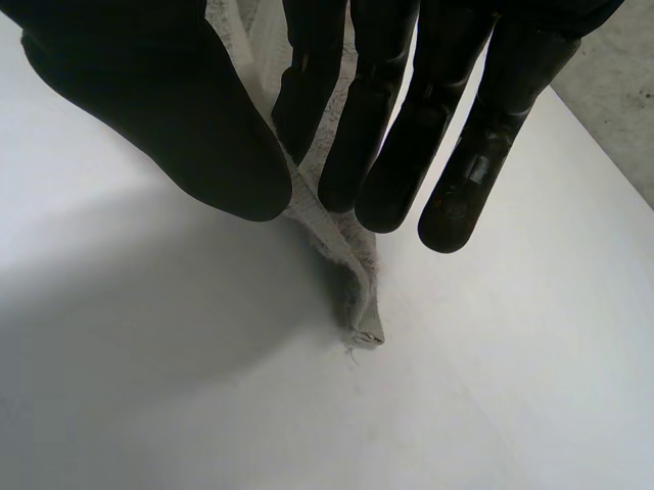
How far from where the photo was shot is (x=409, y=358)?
7.42 inches

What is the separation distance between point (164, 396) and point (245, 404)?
1.11 inches

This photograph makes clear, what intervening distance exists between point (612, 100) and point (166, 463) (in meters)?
0.681

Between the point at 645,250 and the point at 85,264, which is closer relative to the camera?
the point at 85,264

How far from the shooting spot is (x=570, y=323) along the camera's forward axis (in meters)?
0.273

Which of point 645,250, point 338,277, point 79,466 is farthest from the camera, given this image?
point 645,250

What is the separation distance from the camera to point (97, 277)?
14.5 cm

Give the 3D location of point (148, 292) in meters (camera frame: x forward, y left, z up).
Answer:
(0.149, 0.065, -0.019)

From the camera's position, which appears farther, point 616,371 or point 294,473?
point 616,371

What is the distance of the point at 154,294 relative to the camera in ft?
0.490

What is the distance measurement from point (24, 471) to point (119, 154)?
0.388 ft

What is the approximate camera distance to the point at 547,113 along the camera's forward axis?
518 mm

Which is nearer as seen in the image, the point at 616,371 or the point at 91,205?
the point at 91,205

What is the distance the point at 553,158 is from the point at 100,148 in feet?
1.460

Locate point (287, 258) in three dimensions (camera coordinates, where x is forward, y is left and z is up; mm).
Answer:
(182, 16, -8)

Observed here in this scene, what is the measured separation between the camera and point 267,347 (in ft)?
0.519

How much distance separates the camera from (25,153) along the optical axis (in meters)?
0.155

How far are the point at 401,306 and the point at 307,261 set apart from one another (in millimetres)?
54

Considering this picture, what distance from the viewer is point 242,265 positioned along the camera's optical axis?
0.557 feet

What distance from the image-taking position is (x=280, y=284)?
174mm

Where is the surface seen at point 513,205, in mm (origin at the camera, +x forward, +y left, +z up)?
(330, -156, 30)

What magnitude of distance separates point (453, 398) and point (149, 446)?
133 mm

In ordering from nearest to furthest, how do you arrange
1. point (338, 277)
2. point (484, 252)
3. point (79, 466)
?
point (79, 466) → point (338, 277) → point (484, 252)
